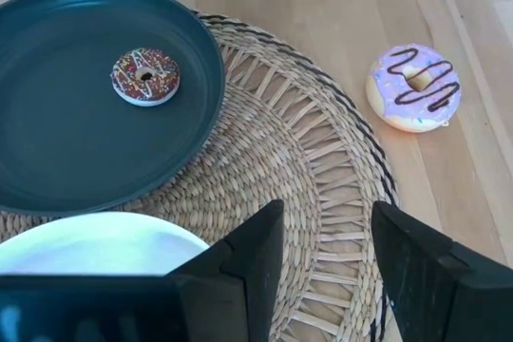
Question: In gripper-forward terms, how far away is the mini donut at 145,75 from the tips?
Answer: I'd say 15.0 cm.

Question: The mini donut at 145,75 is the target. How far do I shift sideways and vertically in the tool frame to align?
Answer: It's 12.9 cm left and 4.0 cm up in the gripper's frame.

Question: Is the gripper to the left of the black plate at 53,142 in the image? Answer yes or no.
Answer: no

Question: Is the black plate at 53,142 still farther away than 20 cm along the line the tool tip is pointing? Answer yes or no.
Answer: no

